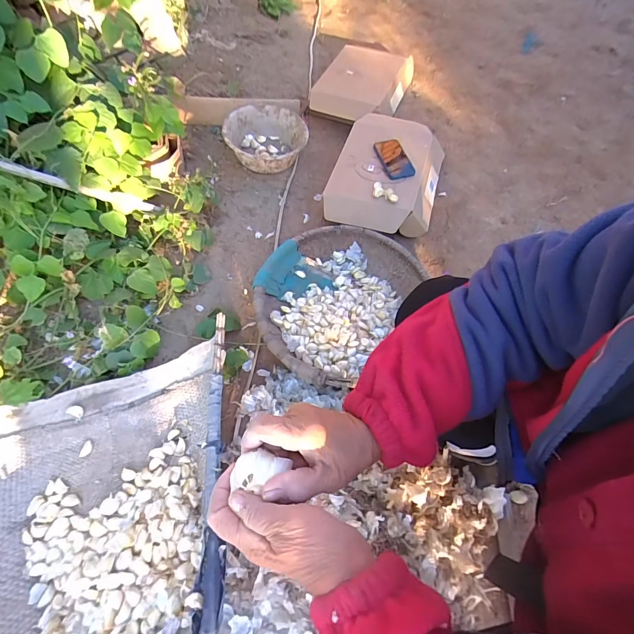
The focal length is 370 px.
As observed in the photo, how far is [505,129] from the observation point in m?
1.375

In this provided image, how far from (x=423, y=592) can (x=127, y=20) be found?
165.9 centimetres

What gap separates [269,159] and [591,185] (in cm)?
104.7

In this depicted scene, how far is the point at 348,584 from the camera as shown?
0.242m

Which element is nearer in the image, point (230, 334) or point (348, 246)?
point (230, 334)

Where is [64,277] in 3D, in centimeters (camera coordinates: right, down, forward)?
(-58.3, -9.2, 85.1)

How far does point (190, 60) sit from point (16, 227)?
3.013 ft

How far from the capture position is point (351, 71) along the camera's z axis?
140.5 cm

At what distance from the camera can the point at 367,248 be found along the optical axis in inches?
39.43

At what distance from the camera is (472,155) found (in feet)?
4.226

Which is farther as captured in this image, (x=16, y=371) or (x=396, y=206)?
(x=396, y=206)

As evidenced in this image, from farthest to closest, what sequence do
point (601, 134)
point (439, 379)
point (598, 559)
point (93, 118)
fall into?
1. point (601, 134)
2. point (93, 118)
3. point (439, 379)
4. point (598, 559)

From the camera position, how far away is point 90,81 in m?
0.979

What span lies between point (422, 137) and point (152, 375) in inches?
42.68

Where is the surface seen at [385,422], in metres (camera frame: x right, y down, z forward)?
(0.059, 0.092, 0.321)

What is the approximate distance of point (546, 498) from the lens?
29.9 centimetres

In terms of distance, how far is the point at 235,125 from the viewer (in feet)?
3.915

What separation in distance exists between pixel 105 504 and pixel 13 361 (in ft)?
1.208

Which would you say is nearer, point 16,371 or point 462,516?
point 462,516

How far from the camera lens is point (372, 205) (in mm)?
1027

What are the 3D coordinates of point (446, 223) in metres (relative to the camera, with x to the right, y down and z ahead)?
(0.391, -0.280, 1.108)

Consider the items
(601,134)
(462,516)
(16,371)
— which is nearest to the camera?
(462,516)

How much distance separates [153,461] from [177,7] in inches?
68.28
